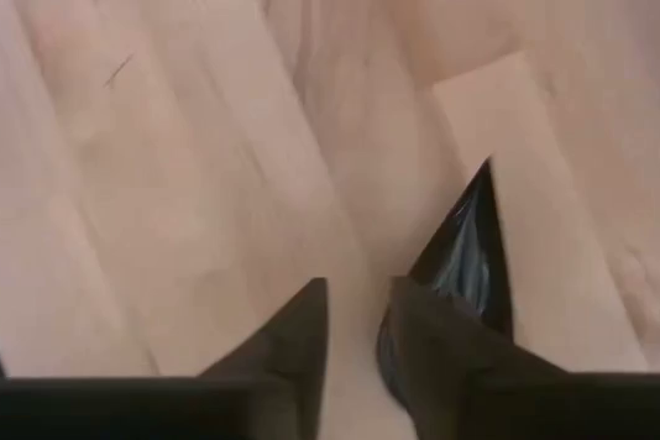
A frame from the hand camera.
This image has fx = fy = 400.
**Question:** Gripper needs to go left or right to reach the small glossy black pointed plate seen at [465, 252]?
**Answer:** right

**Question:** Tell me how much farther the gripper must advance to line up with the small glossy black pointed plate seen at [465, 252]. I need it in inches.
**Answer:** around 1.3 in

